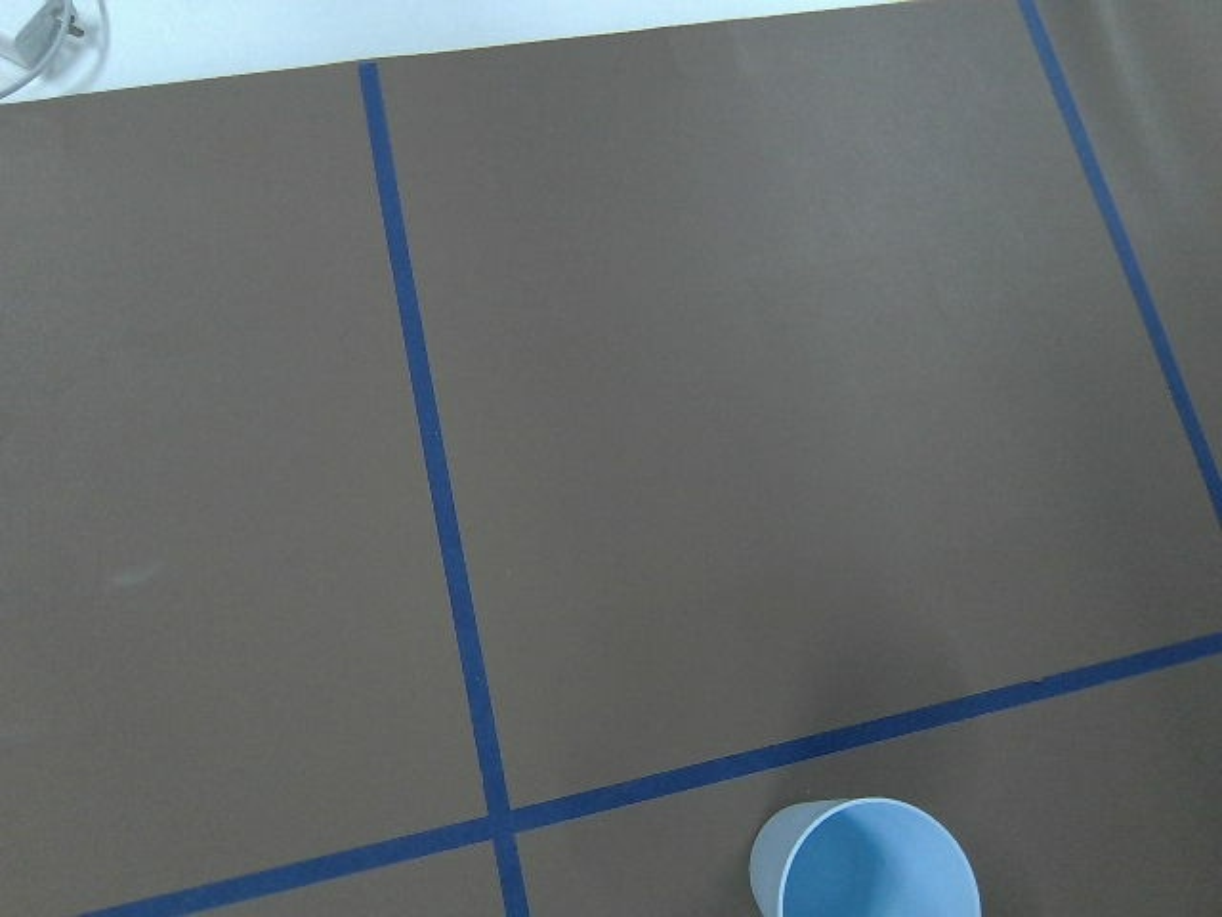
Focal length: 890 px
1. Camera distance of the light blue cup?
Approximately 0.405 m.
